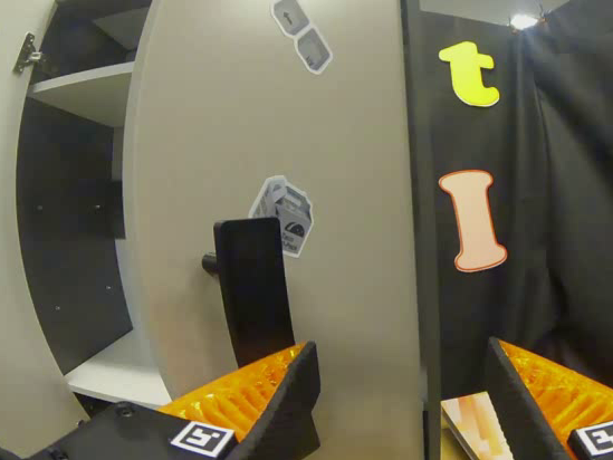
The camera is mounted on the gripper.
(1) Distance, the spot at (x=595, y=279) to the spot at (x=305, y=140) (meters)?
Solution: It's about 0.923 meters.
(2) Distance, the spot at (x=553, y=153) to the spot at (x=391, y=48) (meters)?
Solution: It's about 0.868 meters.
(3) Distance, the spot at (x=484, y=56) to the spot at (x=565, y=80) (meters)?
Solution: It's about 0.291 meters.
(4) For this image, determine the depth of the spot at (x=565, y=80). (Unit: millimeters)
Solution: I'd say 762 millimeters.
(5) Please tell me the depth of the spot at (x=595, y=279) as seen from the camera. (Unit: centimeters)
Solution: 72.5 centimeters from the camera.
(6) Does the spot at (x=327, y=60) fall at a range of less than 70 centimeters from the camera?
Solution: Yes
